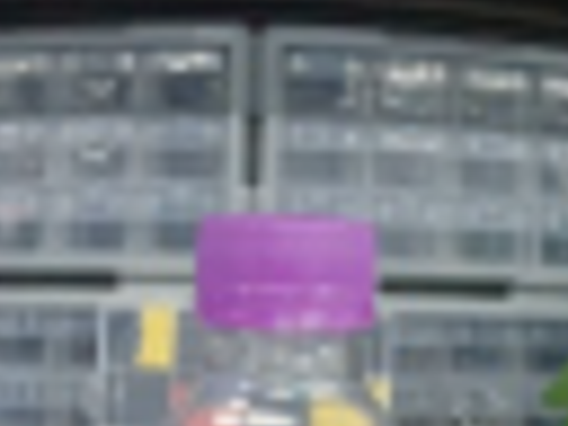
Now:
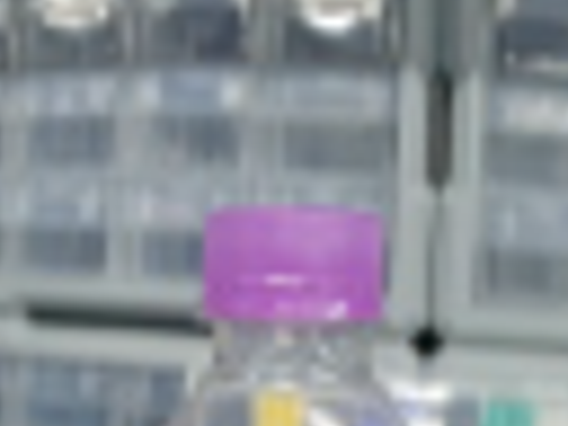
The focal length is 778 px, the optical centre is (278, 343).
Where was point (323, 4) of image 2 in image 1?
[180, 72]
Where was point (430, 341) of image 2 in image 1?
hidden
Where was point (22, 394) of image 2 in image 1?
out of view
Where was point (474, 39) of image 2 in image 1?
[274, 92]
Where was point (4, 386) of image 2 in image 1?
out of view
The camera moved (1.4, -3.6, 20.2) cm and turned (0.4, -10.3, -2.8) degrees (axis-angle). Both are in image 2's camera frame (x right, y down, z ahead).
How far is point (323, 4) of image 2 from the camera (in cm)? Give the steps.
Match in image 1: (180, 72)
Lens distortion: too large to triangulate
Depth by eye ≈ 32.4 cm
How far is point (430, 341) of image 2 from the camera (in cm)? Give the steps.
Match in image 1: hidden, so can't triangulate
Depth by eye ≈ 34.6 cm
